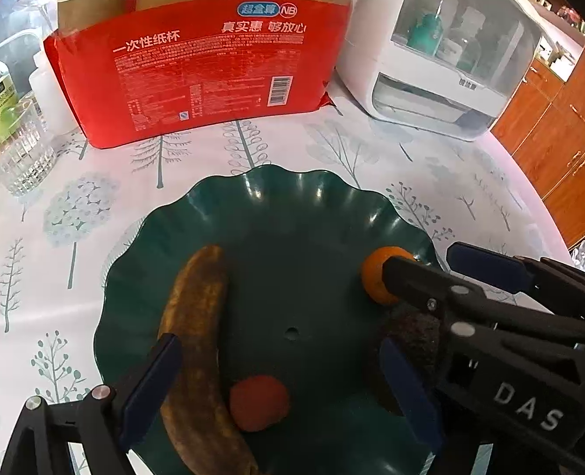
distance from camera to the surface at [259, 311]?
Answer: Roughly 0.160 metres from the viewpoint.
Report the depth value at the surface at [391, 283].
Answer: Depth: 0.119 metres.
What's the spatial distance between the surface at [313, 398] and the surface at [324, 354]?
Answer: ~0.028 metres
The surface at [324, 354] or the surface at [106, 395]: which one is farther away from the camera?
Answer: The farther one is the surface at [324, 354].
How far away does the surface at [313, 398] sit from the point where this was shot?
Answer: It's roughly 0.137 metres from the lens.
Determine whether the surface at [186, 141] is positioned at a distance of less than 0.1 metres from the camera.
Answer: No.
Distance of the surface at [408, 355] from the lens?
Answer: Depth: 0.088 metres.
